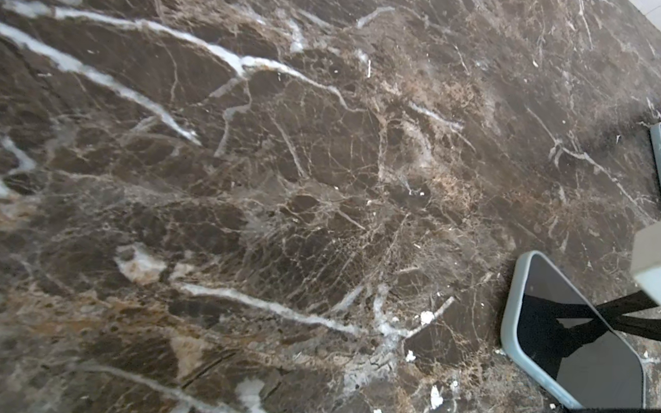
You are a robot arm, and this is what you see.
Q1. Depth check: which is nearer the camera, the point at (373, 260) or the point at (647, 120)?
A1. point at (373, 260)

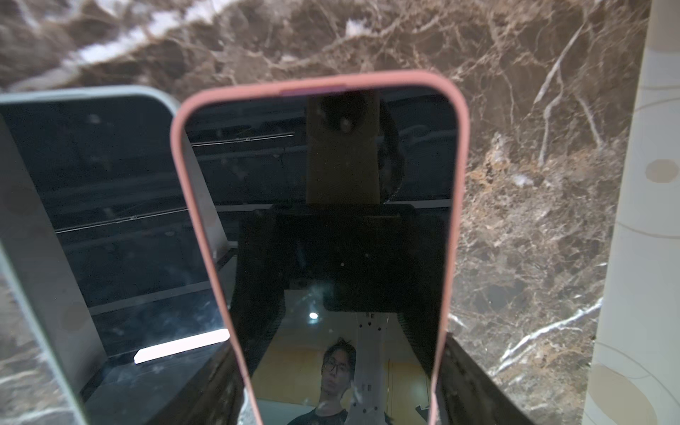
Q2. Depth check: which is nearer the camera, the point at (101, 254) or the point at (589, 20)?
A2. point at (101, 254)

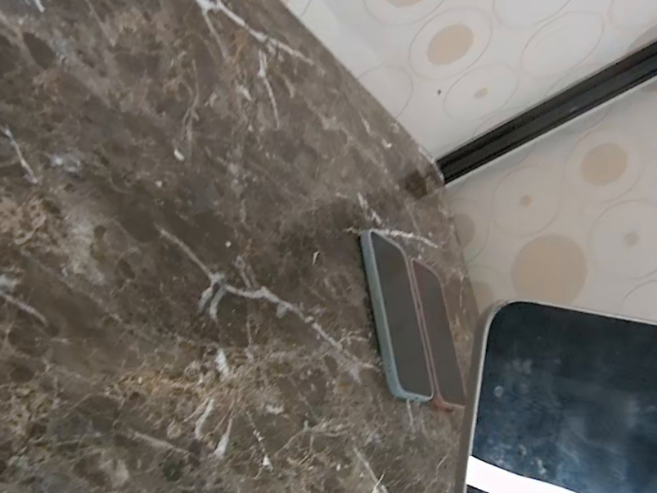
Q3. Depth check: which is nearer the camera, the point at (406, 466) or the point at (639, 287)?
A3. point at (406, 466)

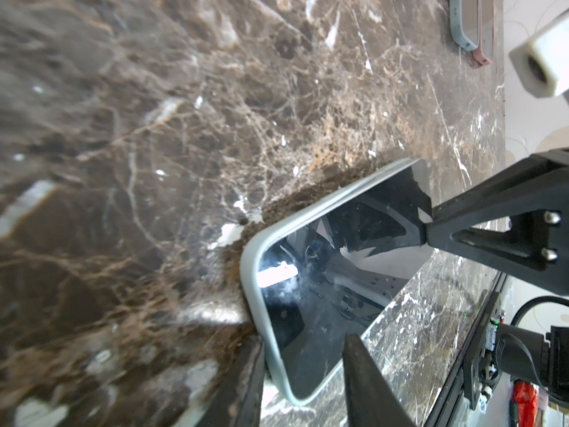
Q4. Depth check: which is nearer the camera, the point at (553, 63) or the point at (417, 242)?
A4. point at (553, 63)

